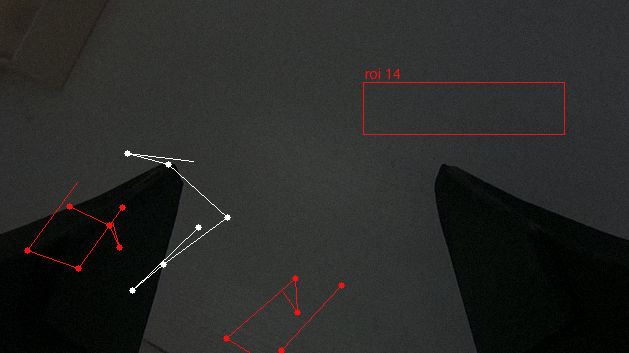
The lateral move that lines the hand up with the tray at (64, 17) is 27 cm to the left.
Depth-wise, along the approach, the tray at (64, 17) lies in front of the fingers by 31 cm.
